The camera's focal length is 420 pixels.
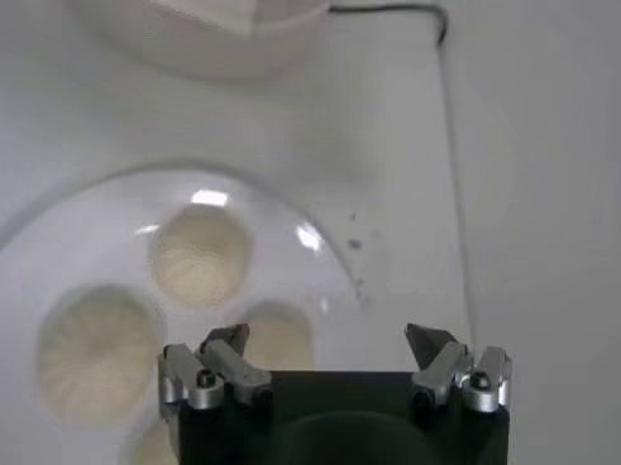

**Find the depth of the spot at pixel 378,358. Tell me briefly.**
Roughly 40.0 centimeters.

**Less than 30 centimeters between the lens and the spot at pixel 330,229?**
no

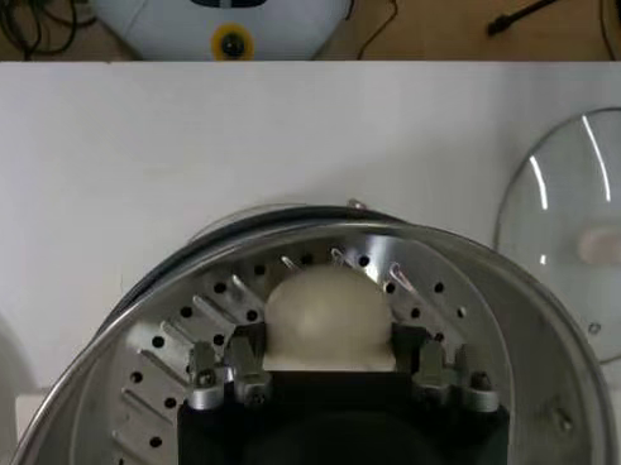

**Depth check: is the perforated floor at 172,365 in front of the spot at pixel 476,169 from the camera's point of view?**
yes

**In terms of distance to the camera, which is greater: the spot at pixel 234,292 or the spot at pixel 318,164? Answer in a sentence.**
The spot at pixel 318,164 is farther.

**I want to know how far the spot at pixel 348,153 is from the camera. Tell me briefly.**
39.4 centimeters.

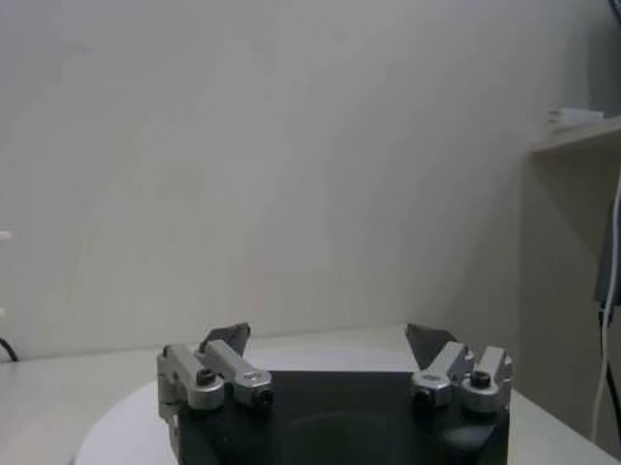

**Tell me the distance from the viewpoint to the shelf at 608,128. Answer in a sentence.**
Its depth is about 56.8 centimeters.

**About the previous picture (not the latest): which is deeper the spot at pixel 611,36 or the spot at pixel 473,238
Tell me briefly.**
the spot at pixel 611,36

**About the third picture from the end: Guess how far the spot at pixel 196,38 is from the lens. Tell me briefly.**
39.2 centimeters or so.

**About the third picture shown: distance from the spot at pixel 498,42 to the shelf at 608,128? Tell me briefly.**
Roughly 25.1 centimeters in a straight line.

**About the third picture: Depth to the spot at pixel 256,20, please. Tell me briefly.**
Somewhere near 65.0 centimeters.

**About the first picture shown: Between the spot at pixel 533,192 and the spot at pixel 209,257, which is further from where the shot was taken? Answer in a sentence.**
It's the spot at pixel 533,192.

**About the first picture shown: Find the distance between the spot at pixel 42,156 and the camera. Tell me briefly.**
Estimated at 32.7 centimeters.

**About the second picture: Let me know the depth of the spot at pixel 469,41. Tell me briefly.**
Roughly 120.3 centimeters from the viewpoint.

